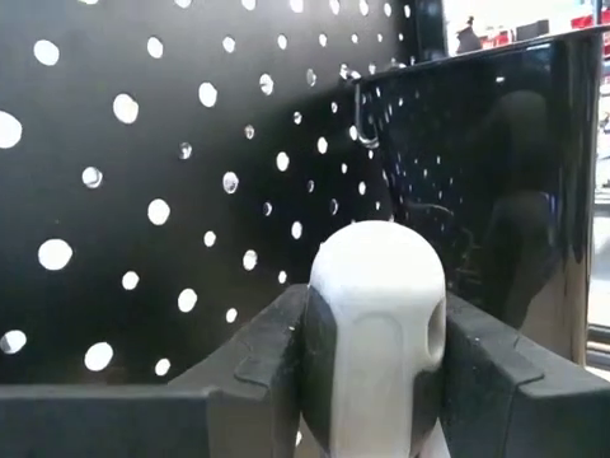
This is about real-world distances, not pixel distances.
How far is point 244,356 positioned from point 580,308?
0.18 meters

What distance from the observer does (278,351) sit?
0.07m

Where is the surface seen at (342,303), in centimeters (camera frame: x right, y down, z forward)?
(0.7, 1.4, 7.7)

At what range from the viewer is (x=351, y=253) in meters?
0.08

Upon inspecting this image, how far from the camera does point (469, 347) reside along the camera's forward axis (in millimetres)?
74

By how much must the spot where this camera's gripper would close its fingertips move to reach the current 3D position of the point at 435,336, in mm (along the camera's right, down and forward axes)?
(8, 1, -30)

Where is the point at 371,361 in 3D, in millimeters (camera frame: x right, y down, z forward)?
(13, 25, 78)

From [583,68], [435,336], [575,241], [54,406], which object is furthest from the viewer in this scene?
[575,241]

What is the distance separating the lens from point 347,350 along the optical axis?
78mm

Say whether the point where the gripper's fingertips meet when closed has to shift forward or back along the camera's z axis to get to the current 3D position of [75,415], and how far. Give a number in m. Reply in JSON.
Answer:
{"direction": "back", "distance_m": 0.072}

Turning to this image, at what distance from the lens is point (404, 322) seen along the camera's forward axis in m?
0.08

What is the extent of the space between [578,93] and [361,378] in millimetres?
144

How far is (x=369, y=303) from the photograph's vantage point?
0.250 feet

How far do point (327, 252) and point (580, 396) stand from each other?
0.05 metres

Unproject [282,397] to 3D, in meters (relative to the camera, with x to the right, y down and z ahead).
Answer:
(-0.004, 0.028, 0.068)

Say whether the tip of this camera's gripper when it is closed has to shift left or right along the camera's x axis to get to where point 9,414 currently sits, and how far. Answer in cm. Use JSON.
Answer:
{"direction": "left", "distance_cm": 4.3}

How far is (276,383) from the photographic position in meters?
0.06

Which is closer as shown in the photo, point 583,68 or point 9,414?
point 9,414

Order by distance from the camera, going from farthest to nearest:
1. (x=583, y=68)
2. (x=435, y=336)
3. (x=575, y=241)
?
(x=575, y=241), (x=583, y=68), (x=435, y=336)

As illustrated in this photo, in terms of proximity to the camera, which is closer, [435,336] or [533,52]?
[435,336]

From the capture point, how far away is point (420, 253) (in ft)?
0.27

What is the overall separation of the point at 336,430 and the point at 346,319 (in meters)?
0.02

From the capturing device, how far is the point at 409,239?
8.4cm

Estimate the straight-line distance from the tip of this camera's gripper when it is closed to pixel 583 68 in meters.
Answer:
0.13

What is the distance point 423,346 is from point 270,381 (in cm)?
3.3
